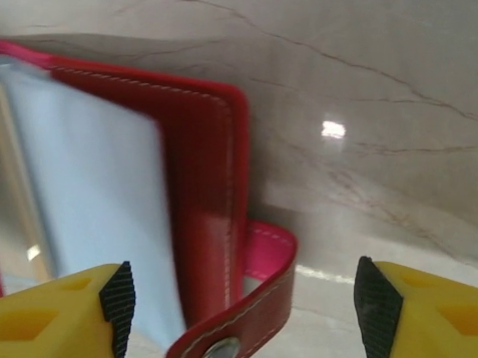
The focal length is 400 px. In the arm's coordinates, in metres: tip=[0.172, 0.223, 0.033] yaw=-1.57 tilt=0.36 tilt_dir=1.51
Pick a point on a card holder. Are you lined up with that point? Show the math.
Card holder: at (220, 248)
Spot straight below the gripper: (244, 283)
Offset right in the image ≈ -0.012 m
Offset up in the image ≈ -0.006 m, ignoring height (the point only appears above the landing spot because of the viewpoint)
Image right, in the arm's axes = (cos(yaw), sin(yaw)) = (cos(-1.57), sin(-1.57)) = (0.001, -1.000)
Image up, in the arm's axes = (-sin(yaw), cos(yaw)) = (1.000, 0.001)
Move = offset right × image right + offset up × image up = -0.012 × (0.001, -1.000) + (-0.006) × (1.000, 0.001) = (-0.006, 0.012) m
Target = tip + move = (0.172, 0.223) + (-0.006, 0.012) = (0.166, 0.235) m
Length of the move = √((-0.006)² + 0.012²) = 0.013 m
Lined up (within 0.02 m)? 0.013 < 0.02, so yes
